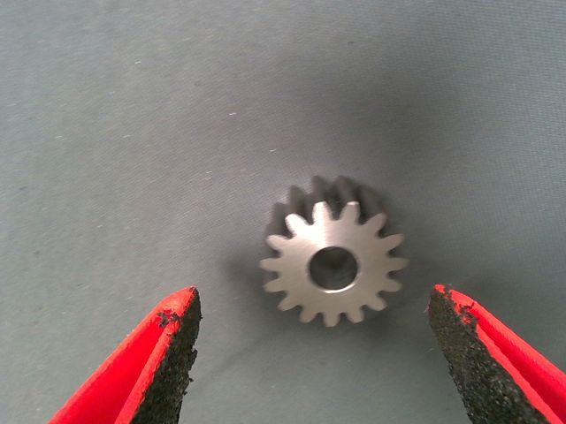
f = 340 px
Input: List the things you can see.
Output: A small metal gear, two red and black gripper fingers, and a grey surface are in view.
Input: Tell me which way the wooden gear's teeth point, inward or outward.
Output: Outward, but the gear is metal, not wooden.
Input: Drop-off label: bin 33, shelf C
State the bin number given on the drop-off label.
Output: The drop-off label gives bin 33.
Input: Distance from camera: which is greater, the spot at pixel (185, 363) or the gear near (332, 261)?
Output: gear near (332, 261)
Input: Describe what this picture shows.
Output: A small silvery toothed gear with a round central hole sits on a grey, speckled surface between the red and black fingers of a gripper.
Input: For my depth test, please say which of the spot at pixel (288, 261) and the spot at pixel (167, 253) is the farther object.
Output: spot at pixel (167, 253)
